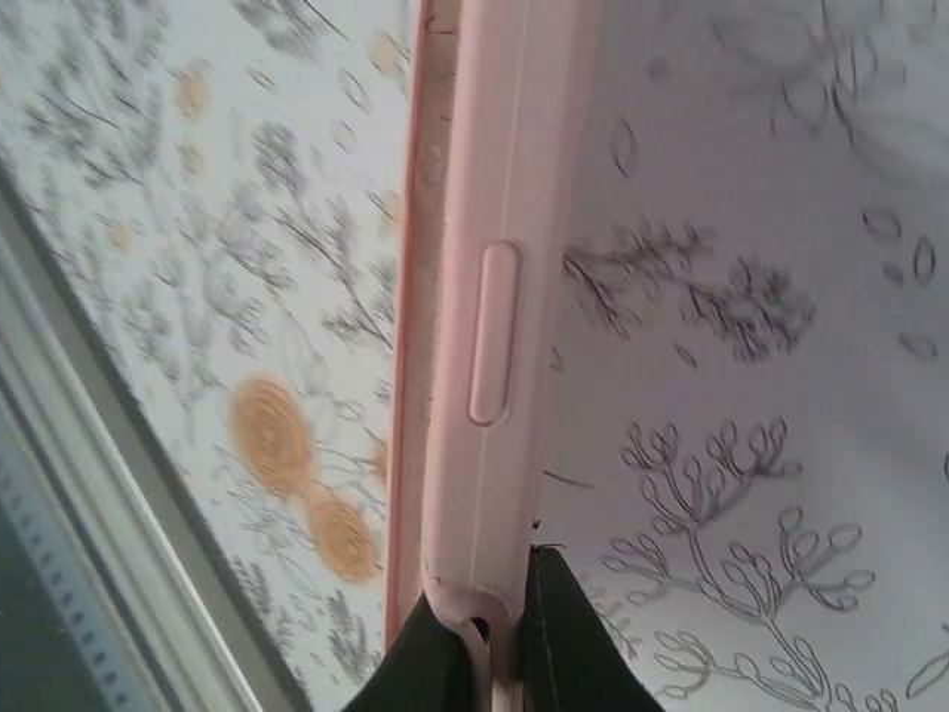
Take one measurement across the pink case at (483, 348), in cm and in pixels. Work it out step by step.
Actual size: about 1.1 cm
Opposite edges: (438, 343), (547, 355)
Apparent size = sqrt((547 - 438)^2 + (355 - 343)^2) = 110 px
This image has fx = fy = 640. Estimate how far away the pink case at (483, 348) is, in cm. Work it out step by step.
Depth = focal length * actual size / apparent size = 640 * 1.1 / 110 = 6.4 cm
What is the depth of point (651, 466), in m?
0.136
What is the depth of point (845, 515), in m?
0.117
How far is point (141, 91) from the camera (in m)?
0.200
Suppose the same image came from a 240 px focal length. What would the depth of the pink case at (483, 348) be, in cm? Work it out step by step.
Depth = focal length * actual size / apparent size = 240 * 1.1 / 110 = 2.4 cm
